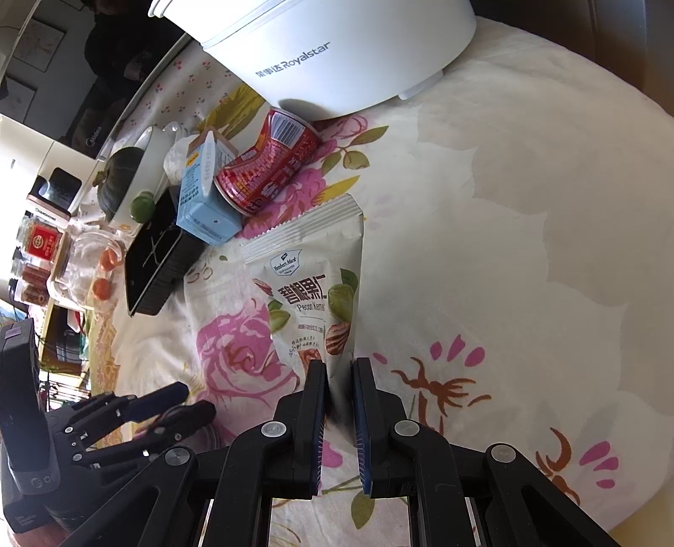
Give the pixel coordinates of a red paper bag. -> not visible
